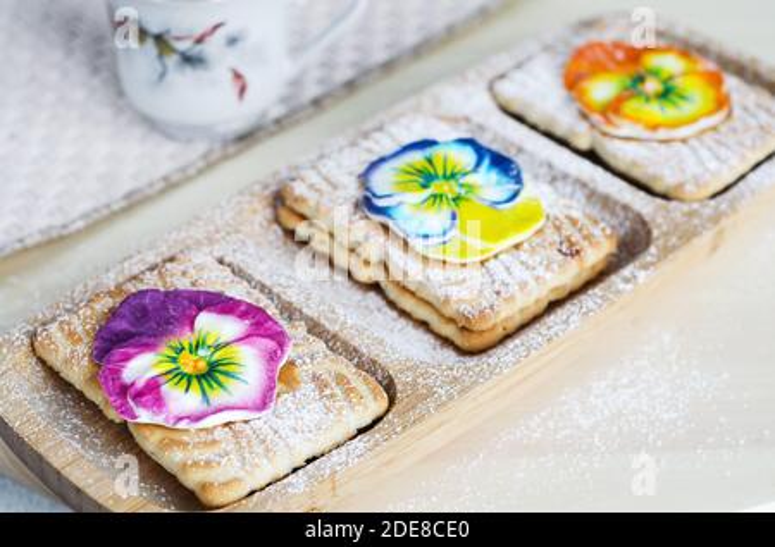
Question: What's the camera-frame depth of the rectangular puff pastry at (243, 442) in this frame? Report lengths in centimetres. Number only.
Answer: 43.0

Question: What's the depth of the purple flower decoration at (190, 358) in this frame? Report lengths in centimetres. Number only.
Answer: 44.5

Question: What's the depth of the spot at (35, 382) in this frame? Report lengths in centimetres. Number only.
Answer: 45.3

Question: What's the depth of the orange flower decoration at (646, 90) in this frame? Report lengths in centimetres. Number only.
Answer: 52.8

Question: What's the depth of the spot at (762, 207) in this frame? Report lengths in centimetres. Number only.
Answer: 50.6

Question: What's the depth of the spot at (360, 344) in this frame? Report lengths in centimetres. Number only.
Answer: 46.1

